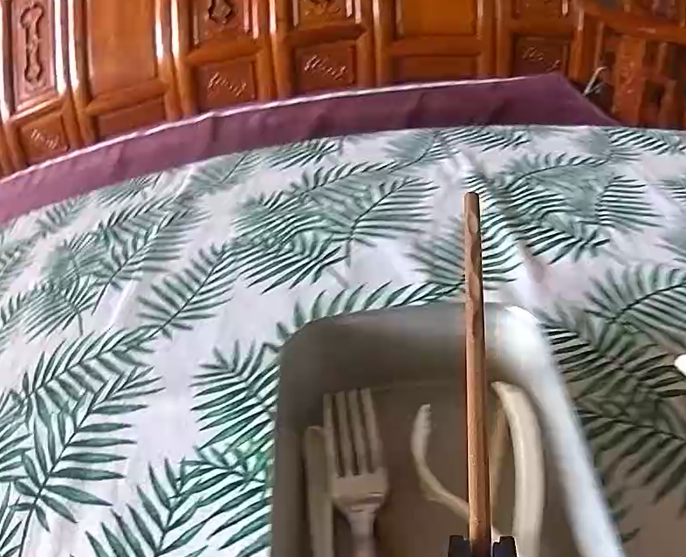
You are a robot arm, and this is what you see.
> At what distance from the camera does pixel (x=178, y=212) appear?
19.8 inches
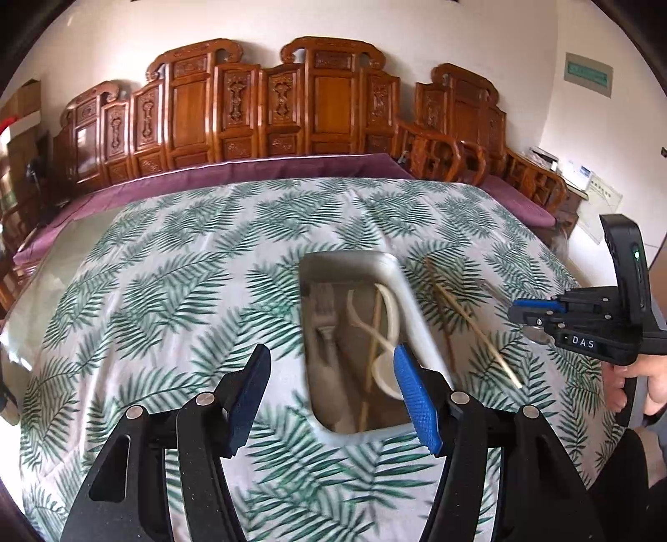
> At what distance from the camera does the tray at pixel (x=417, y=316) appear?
9.9 inches
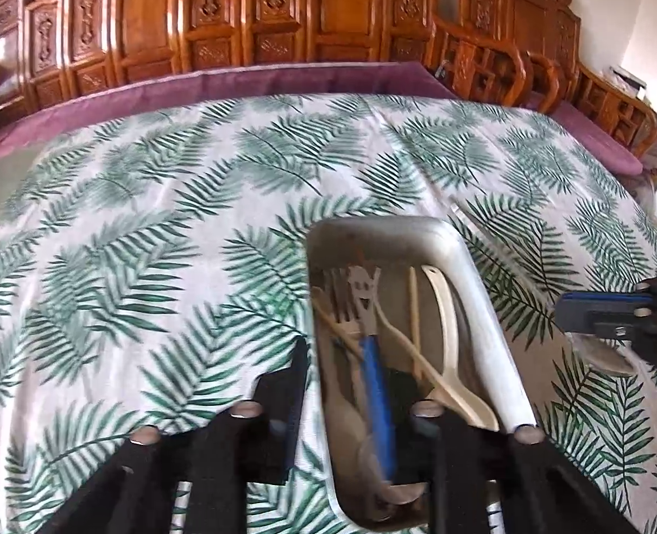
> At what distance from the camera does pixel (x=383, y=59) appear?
40.7 inches
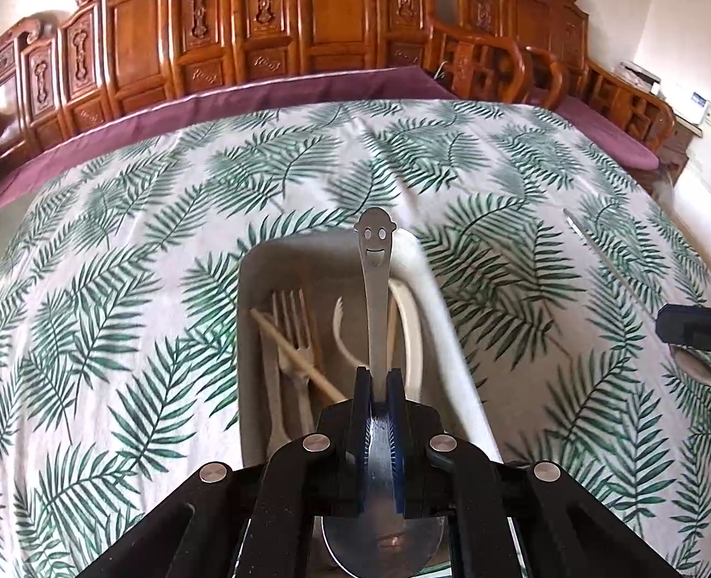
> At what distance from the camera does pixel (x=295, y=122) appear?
17.8 inches
